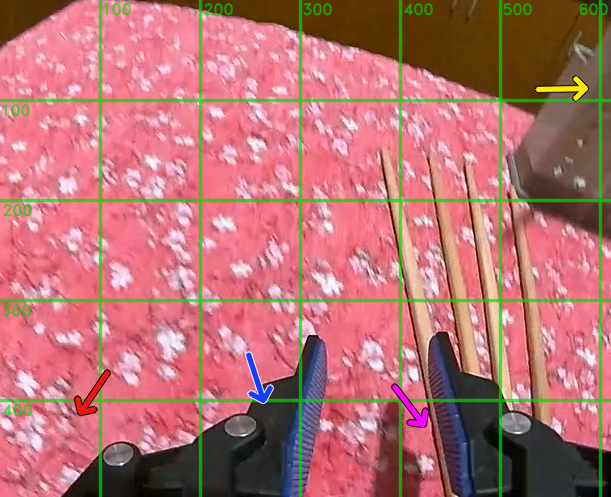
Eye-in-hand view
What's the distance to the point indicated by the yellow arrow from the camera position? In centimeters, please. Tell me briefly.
The depth is 18.9 centimetres.
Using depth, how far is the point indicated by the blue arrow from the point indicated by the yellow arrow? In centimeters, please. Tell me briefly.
23.6 centimetres or so.
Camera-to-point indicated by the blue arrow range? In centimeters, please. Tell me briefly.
The depth is 9.2 centimetres.
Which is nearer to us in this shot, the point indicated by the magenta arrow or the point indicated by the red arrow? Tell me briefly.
The point indicated by the red arrow sits closer.
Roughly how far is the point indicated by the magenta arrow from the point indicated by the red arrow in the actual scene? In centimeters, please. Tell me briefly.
approx 13.1 centimetres
